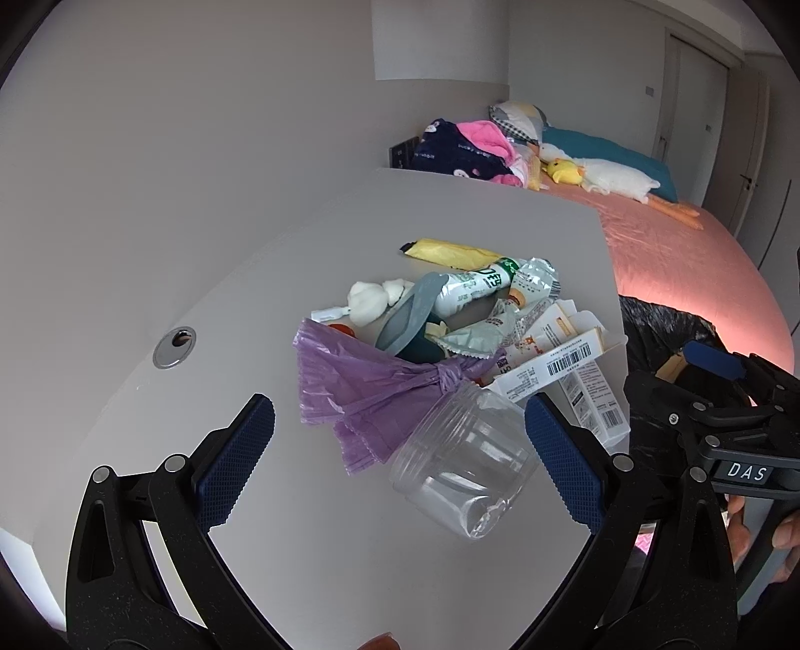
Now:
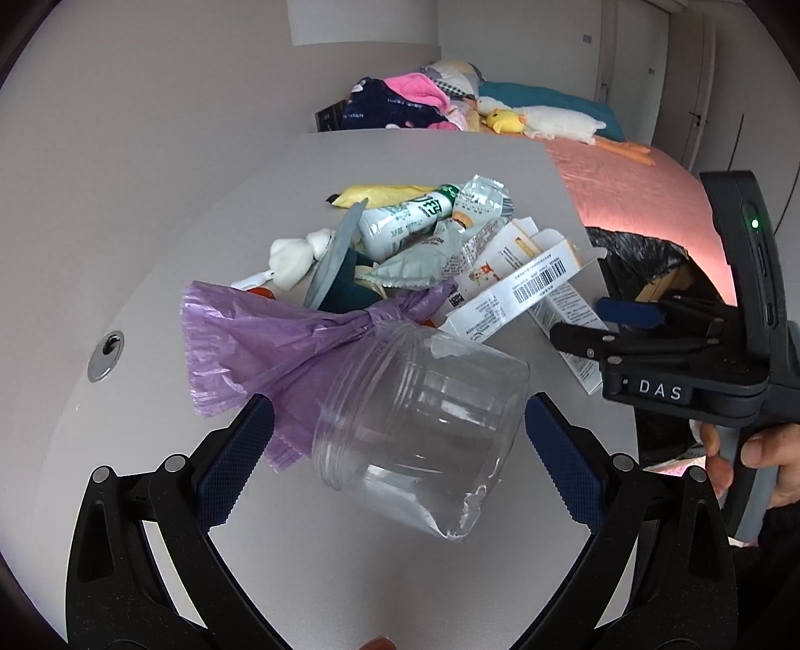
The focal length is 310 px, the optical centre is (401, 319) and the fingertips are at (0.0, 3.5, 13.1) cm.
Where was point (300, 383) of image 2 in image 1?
[383, 411]
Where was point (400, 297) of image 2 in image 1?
[461, 358]
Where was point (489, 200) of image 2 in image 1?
[541, 281]
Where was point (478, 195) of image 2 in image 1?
[533, 275]
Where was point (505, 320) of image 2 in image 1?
[538, 387]
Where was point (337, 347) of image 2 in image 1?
[411, 389]
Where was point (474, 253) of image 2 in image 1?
[523, 329]
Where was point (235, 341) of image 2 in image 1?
[337, 372]
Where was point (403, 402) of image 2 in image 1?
[455, 438]
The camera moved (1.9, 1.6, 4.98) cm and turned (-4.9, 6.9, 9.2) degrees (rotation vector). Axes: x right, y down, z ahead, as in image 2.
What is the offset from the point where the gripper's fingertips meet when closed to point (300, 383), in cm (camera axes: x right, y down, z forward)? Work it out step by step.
In image 1: (383, 411)
Lens distortion: too large to triangulate
Estimated depth: about 12.2 cm
Right of the camera: about -4.2 cm
Down from the camera: about 2.7 cm
Offset = (right, down, depth) - fingertips = (-4.2, 2.7, 12.2) - (0.0, 3.5, 13.1) = (-4.2, -0.8, -0.9) cm
Between the fingers? maybe
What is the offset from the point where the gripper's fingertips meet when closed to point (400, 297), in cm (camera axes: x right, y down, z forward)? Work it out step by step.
In image 1: (461, 358)
Lens distortion: small
With the camera's turn undone = (461, 358) rotated by (4.9, -6.9, -9.2) degrees = (426, 324)
Disparity in y = 324 - 297 = 27 px
Pixels from centre = 324 - 319 = 5 px
Depth = (focal length * move down - pixels from centre * move ahead) / disparity = (310 * 1.6 - 5 * 4.98) / 27 = (496 - 24.9) / 27 = 471.1 / 27 = 17.4 cm
Right of the camera = (x - centre x) * depth / focal length = (400 - 401) * 17.4 / 310 = -0.1 cm
Down from the camera = (y - centre y) * depth / focal length = (297 - 319) * 17.4 / 310 = -1.2 cm
Offset = (right, down, depth) - fingertips = (-0.1, -1.2, 17.4) - (0.0, 3.5, 13.1) = (-0.1, -4.7, 4.3) cm
Between the fingers? no
